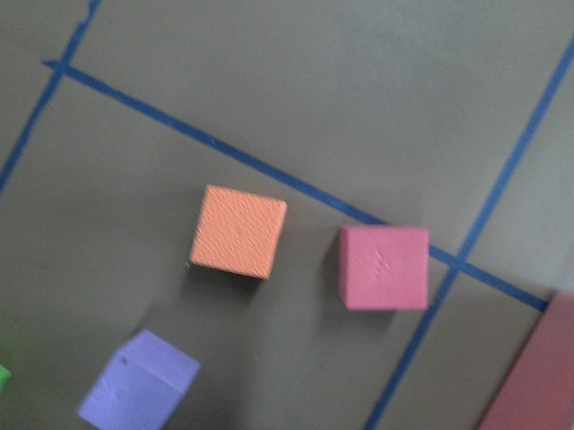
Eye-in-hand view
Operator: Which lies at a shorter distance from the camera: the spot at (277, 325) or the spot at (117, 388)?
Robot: the spot at (117, 388)
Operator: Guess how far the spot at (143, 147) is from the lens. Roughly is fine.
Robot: 37 cm
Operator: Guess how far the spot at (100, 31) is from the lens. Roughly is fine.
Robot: 37 cm
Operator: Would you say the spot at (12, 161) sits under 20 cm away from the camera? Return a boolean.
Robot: false
